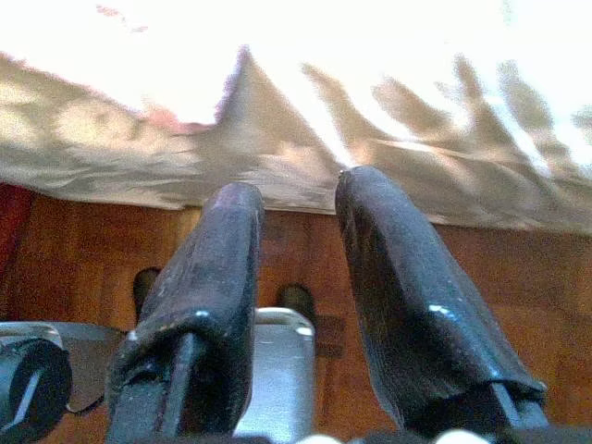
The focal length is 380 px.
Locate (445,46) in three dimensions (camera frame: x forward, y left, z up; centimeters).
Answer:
(24.5, -10.3, 11.6)

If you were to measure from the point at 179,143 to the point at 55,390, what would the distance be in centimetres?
25.1

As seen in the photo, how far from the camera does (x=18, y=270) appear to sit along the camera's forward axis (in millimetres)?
684

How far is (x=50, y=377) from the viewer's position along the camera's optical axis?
32.6 centimetres

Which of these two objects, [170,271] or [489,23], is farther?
[489,23]

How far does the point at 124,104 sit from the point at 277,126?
10.3 centimetres

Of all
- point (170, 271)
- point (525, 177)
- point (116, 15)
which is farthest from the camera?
point (525, 177)

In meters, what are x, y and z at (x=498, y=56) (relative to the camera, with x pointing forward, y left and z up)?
(0.247, -0.140, 0.110)

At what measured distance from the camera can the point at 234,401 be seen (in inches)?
2.55

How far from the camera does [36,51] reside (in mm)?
220

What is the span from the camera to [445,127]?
0.263 m

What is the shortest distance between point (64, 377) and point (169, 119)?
0.873 ft

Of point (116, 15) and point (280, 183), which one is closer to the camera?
point (116, 15)

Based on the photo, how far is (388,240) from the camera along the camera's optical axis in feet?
0.216

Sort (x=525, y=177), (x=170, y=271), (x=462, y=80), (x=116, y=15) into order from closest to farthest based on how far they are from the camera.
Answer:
(x=170, y=271)
(x=116, y=15)
(x=462, y=80)
(x=525, y=177)

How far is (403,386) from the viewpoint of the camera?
0.209 feet

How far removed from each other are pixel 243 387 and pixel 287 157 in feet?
0.764

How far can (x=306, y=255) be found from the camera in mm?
693

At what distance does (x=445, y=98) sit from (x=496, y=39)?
0.163ft

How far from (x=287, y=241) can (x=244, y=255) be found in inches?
24.65

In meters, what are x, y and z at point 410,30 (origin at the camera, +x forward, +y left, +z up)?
(0.244, -0.079, 0.126)

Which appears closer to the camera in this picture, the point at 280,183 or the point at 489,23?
the point at 489,23

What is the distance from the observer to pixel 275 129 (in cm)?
26.1
